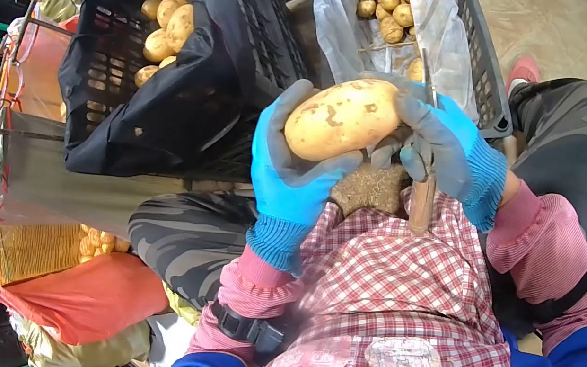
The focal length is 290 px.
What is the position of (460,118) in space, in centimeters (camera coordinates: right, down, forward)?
(15.0, -5.9, 22.8)

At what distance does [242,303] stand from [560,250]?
13.65 inches

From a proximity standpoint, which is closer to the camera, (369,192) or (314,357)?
(314,357)

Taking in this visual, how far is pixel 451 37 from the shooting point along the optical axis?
496 millimetres

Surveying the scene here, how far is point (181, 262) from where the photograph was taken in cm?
43.1

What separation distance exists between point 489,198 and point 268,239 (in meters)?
0.219

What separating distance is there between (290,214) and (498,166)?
203 millimetres

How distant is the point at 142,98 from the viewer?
29.5 centimetres

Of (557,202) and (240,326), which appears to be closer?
(557,202)

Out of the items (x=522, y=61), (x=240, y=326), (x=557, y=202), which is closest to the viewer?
(x=557, y=202)

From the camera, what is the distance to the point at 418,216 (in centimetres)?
31.0

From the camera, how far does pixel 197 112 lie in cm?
39.2

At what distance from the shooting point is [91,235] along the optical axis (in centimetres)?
84.2

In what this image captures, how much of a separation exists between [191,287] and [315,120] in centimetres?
35.1

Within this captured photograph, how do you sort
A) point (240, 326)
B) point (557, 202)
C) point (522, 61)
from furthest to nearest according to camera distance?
1. point (522, 61)
2. point (240, 326)
3. point (557, 202)

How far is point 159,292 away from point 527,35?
149.5cm

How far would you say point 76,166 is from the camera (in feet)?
1.134

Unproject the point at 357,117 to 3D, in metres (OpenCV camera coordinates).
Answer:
(0.051, -0.053, 0.227)

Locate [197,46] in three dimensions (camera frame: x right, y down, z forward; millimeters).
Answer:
(-98, -137, 258)

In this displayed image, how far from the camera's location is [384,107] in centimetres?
22.9

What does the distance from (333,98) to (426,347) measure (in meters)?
0.232

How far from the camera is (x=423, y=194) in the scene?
28.7 cm
